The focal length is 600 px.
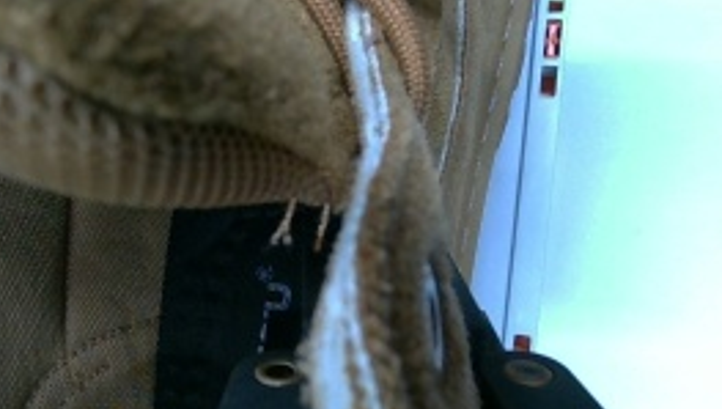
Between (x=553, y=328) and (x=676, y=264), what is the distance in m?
0.073

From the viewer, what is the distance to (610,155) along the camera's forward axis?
1.131ft

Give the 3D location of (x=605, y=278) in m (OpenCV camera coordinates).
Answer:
(0.135, 0.042, 0.339)

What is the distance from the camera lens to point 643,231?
0.337m

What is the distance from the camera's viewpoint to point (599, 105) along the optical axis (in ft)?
1.144

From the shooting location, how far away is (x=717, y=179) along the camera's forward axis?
33.1 cm

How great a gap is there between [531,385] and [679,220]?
0.300m

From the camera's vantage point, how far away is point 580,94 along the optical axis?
0.351m

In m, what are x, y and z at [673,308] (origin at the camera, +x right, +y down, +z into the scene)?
(0.168, 0.057, 0.330)

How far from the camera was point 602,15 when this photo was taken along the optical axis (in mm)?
353

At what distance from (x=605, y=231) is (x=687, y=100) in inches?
3.25

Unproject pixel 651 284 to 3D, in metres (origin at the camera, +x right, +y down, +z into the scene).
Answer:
(0.158, 0.044, 0.334)

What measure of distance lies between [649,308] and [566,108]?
120mm

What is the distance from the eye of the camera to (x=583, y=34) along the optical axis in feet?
1.163

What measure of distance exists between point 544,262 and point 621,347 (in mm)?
61

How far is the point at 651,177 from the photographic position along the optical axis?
339 millimetres

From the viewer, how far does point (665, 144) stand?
339mm
